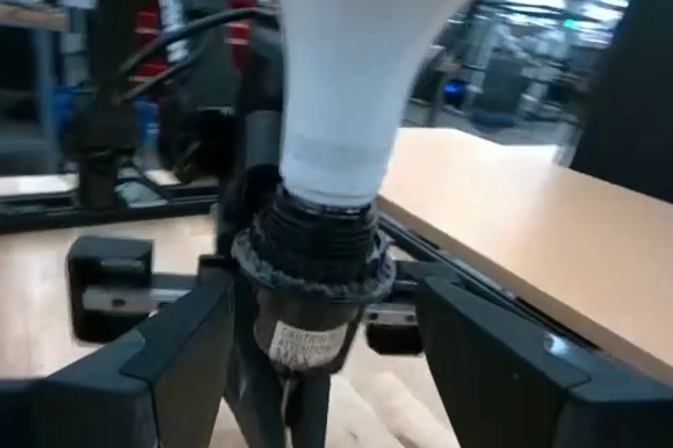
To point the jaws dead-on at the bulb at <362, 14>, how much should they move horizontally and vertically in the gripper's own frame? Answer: Right 0.8 centimeters, up 6.4 centimeters.
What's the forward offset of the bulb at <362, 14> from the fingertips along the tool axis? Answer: Approximately 2.0 centimeters.
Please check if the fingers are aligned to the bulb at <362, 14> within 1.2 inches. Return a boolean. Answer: False
